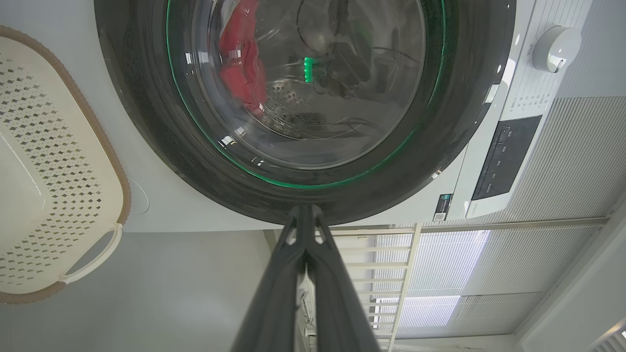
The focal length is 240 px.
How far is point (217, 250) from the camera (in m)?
1.07
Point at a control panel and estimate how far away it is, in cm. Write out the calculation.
Pixel: (503, 157)
Edges: (488, 197), (520, 118)
Size in the image = sqrt((520 - 488)^2 + (197 - 118)^2) = 85 px
True size: about 13.1 cm
Distance = focal length * true size / size in the image = 240 * 13.1 / 85 = 37.0 cm
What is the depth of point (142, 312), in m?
0.63
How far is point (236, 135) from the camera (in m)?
0.40
